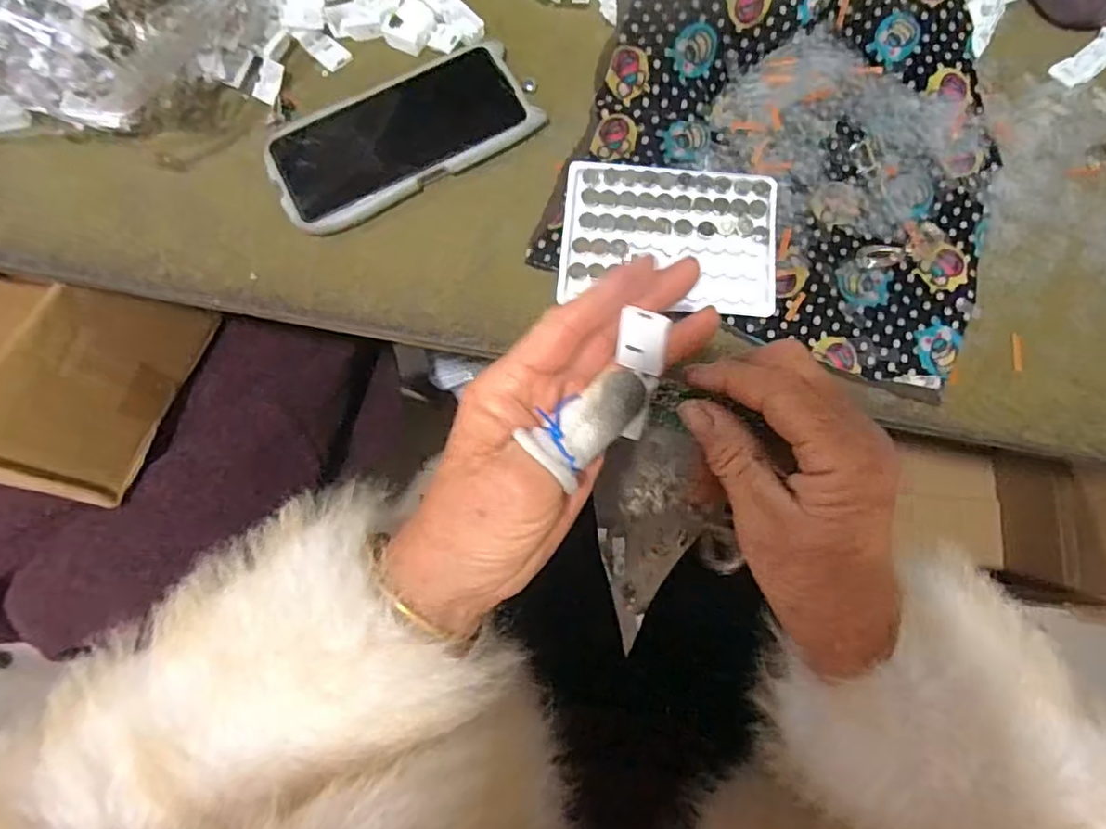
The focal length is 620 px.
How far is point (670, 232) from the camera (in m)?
0.380
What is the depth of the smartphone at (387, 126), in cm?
41.2
